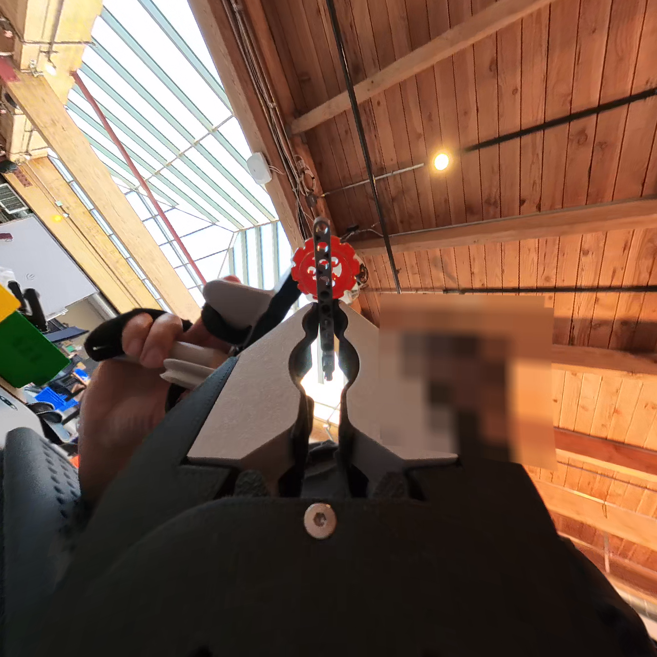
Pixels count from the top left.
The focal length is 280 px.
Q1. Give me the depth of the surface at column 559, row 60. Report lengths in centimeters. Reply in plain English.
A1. The distance from the camera to the surface at column 559, row 60 is 165.5 cm.

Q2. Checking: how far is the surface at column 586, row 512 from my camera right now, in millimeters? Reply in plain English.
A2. From the viewpoint of this photo, the surface at column 586, row 512 is 3483 mm away.

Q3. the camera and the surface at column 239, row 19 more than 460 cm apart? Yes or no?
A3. no

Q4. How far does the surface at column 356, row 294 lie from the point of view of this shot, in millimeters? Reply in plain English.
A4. In this image, the depth of the surface at column 356, row 294 is roughly 2967 mm.

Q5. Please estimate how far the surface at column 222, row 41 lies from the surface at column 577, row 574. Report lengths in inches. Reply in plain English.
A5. The distance separating the surface at column 222, row 41 and the surface at column 577, row 574 is roughly 126.9 in.

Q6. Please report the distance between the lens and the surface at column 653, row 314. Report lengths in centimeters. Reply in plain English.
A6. The range from the camera to the surface at column 653, row 314 is 210.6 cm.

